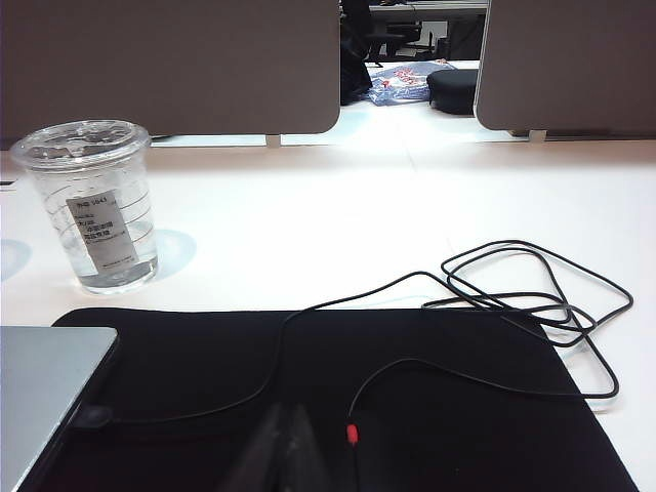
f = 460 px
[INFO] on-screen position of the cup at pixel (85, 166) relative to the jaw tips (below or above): above
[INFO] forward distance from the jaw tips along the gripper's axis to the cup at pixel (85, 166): 24 cm
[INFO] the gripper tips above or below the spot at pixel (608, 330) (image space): below
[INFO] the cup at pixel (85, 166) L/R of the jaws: left
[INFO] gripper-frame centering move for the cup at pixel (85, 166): left 17 cm; down 4 cm
